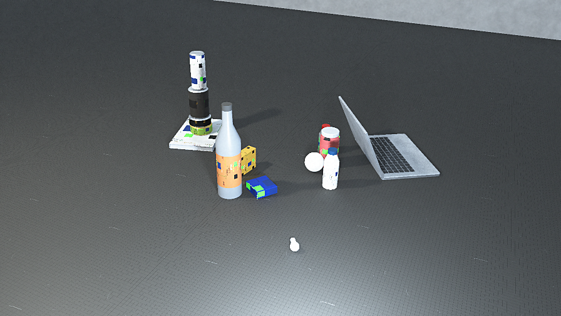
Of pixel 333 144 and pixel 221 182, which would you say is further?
pixel 333 144

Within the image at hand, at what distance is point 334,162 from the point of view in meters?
1.408

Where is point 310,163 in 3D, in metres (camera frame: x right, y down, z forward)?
(0.100, 0.020, 1.511)

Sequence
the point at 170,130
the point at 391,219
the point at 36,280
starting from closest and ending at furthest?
the point at 36,280 < the point at 391,219 < the point at 170,130

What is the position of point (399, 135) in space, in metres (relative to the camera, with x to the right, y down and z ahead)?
(0.472, -0.091, 1.785)

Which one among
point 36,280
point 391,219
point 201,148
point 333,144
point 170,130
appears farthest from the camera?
point 170,130

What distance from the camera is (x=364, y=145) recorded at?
1.567m

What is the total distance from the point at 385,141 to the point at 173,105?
0.952m

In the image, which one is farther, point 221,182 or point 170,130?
point 170,130

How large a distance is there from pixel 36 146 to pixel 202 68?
68.3 centimetres

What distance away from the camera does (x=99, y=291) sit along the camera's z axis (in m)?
1.054

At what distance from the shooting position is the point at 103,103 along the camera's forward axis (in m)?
2.020

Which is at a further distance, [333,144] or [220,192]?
[333,144]

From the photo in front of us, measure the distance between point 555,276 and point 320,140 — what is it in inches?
30.50

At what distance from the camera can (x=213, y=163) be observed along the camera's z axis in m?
1.578

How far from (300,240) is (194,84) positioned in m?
0.736

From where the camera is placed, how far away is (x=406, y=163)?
5.213 ft

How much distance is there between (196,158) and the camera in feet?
5.270

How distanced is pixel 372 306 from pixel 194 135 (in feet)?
3.217

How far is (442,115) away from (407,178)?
2.020 feet

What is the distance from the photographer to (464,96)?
2.205 m

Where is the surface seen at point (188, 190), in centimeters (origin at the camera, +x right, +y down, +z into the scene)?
(-29.4, 10.3, 143.1)

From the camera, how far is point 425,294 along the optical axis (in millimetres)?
1069
